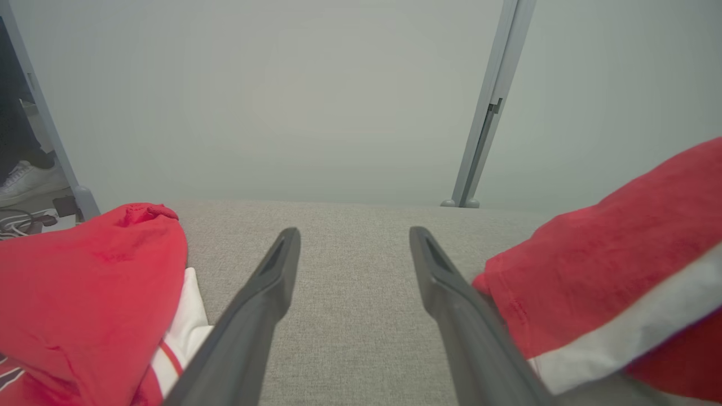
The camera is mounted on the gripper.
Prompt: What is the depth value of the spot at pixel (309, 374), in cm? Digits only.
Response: 18.8

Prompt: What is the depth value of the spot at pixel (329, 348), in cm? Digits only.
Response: 20.5

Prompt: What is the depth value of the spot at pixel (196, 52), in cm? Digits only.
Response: 54.3

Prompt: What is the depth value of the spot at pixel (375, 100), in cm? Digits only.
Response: 61.7

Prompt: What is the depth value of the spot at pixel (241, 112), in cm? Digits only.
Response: 60.7

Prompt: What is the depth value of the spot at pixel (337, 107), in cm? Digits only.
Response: 61.9

